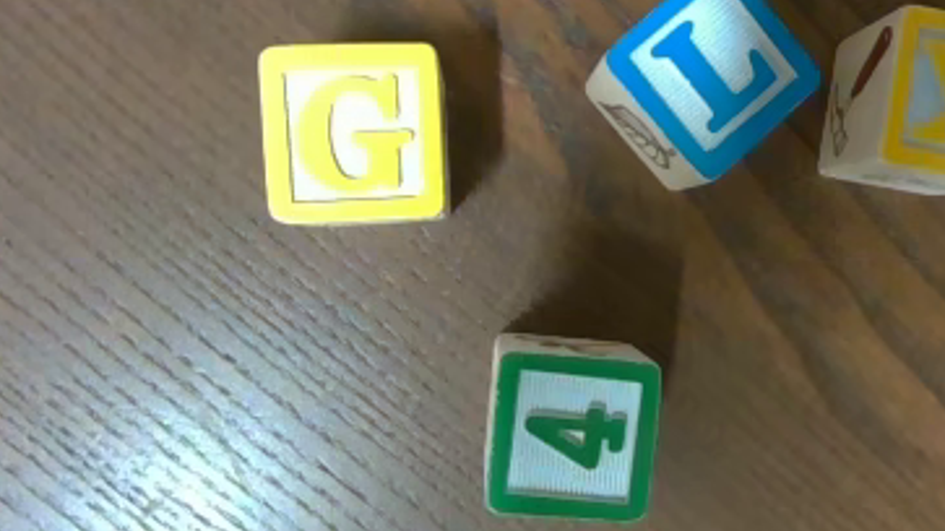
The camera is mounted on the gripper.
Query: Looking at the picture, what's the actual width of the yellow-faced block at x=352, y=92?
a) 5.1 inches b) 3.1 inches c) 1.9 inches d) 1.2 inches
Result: d
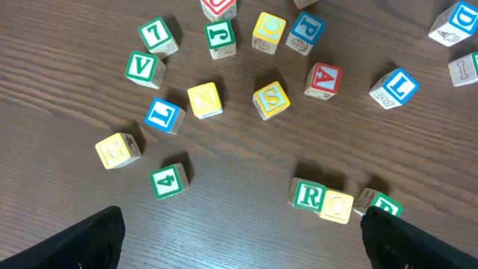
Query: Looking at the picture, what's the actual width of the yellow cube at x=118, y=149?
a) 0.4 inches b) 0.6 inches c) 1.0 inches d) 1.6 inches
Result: d
